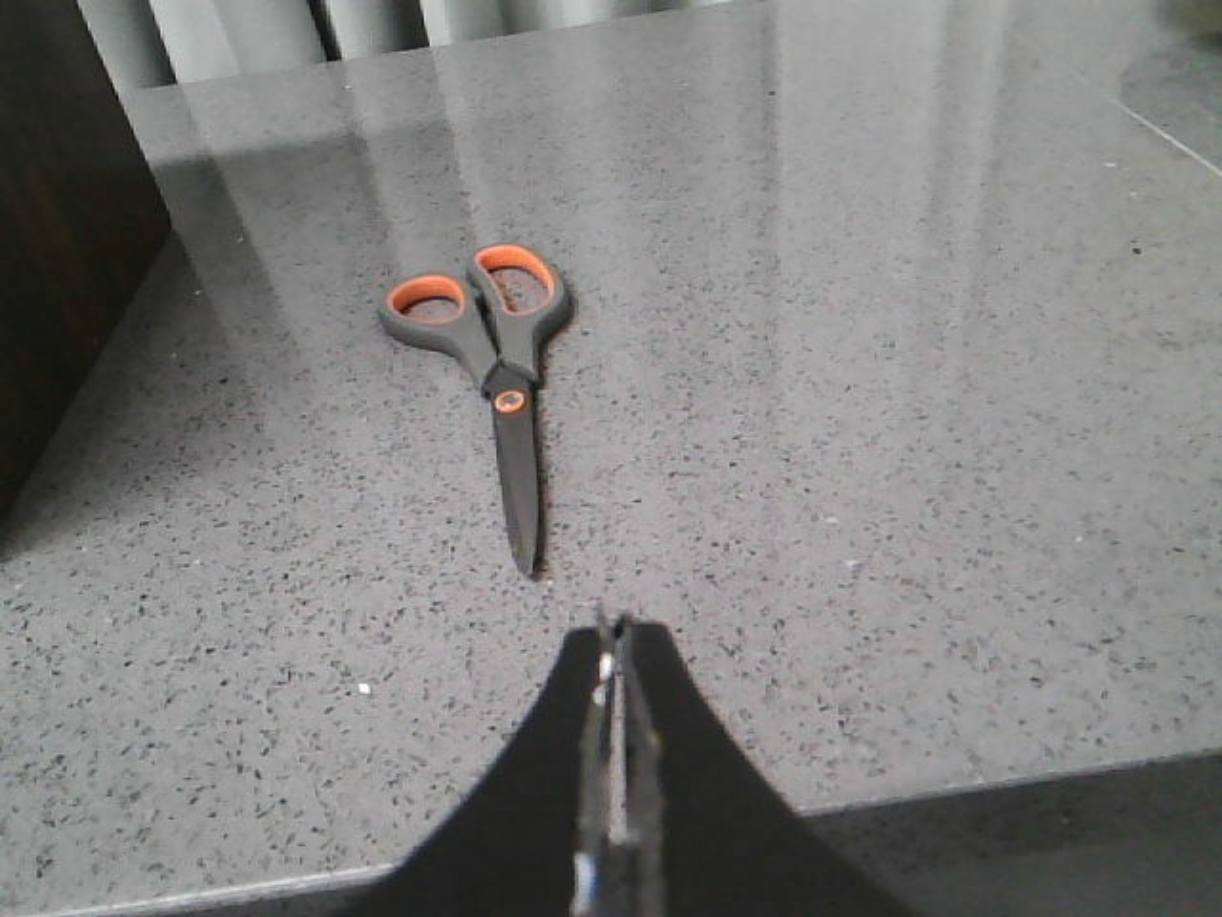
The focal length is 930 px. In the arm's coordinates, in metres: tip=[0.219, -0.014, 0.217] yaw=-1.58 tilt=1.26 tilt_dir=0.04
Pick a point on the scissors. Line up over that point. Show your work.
Scissors: at (493, 319)
Going straight down, the gripper lands: below the image
Gap right in the image ≈ -0.065 m
Gap up in the image ≈ 0.269 m
Image right, in the arm's axes = (cos(yaw), sin(yaw)) = (cos(-1.58), sin(-1.58)) = (-0.009, -1.000)
Image up, in the arm's axes = (-sin(yaw), cos(yaw)) = (1.000, -0.009)
Move = gap right × image right + gap up × image up = -0.065 × (-0.009, -1.000) + 0.269 × (1.000, -0.009) = (0.270, 0.063) m
New position = tip + move = (0.219, -0.014) + (0.270, 0.063) = (0.489, 0.049) m
Length of the move = √(0.270² + 0.063²) = 0.277 m
Already lined up (within 0.02 m)? 0.277 ≥ 0.02, so no
